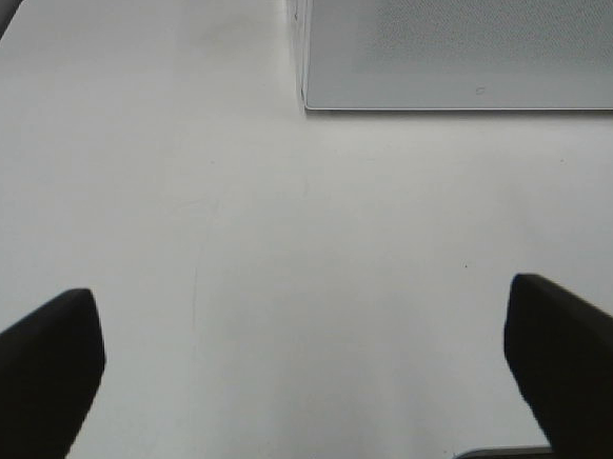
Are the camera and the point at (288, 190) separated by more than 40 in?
no
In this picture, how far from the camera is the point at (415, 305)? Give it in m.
The depth is 0.412 m.
